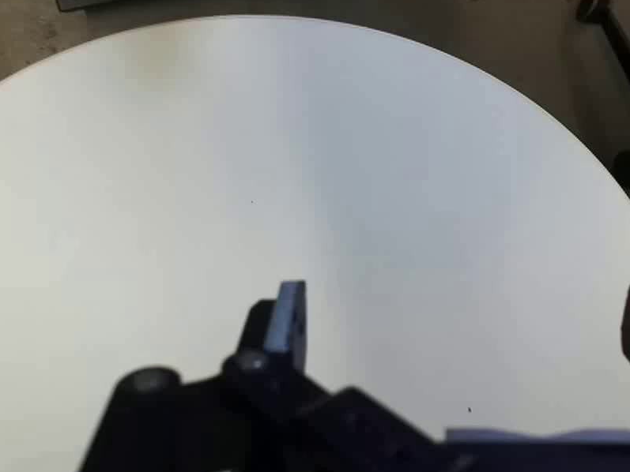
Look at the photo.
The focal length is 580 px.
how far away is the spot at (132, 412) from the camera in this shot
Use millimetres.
102 millimetres

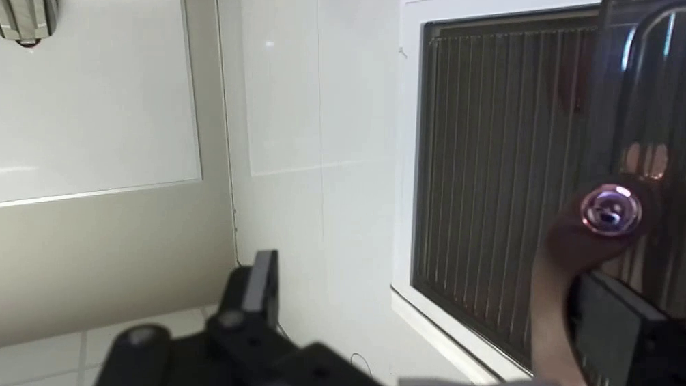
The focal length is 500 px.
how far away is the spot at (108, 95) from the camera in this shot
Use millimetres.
2341 millimetres

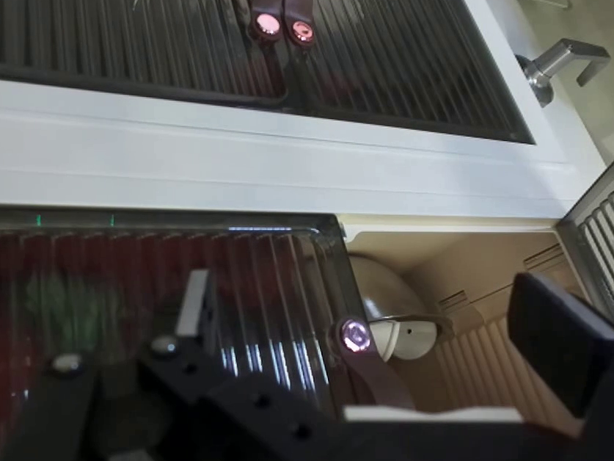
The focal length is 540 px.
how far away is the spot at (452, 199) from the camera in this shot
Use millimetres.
336 millimetres

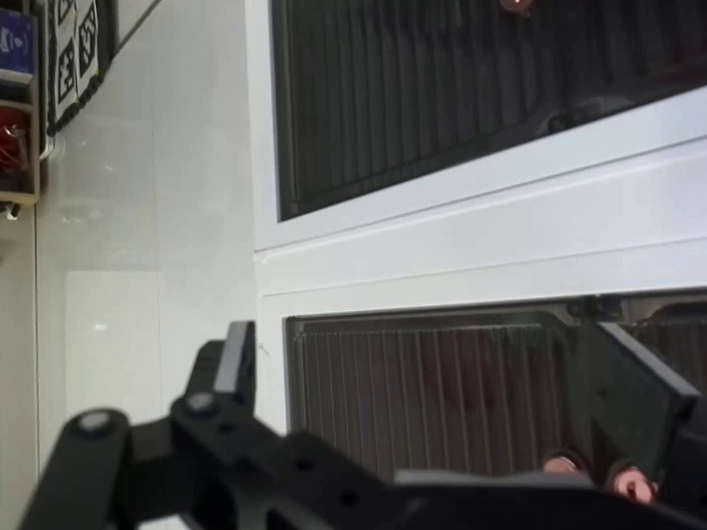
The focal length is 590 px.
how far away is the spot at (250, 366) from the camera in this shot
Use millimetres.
139 millimetres

